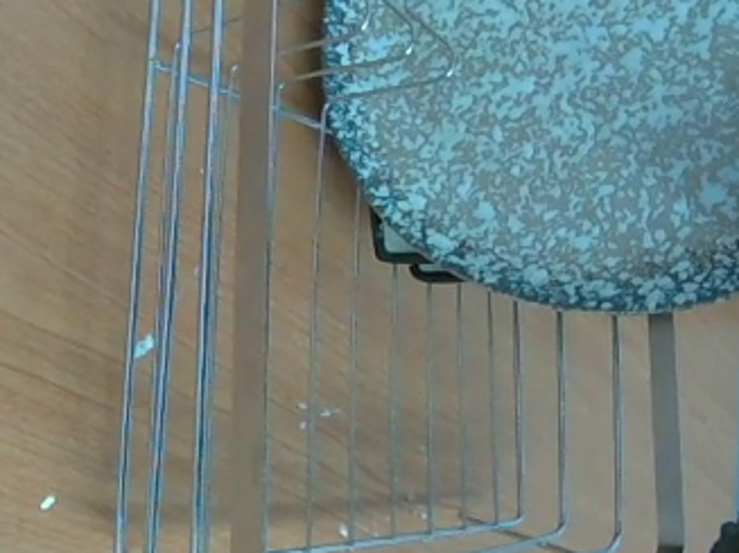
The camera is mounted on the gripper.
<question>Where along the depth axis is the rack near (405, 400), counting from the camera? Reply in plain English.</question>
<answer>Its depth is about 0.490 metres.</answer>
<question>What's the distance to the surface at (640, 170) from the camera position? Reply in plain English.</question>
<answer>Its depth is about 0.353 metres.</answer>
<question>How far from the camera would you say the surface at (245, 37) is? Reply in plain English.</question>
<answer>Roughly 0.276 metres from the viewpoint.</answer>
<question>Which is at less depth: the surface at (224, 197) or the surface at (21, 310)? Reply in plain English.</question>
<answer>The surface at (21, 310) is in front.</answer>
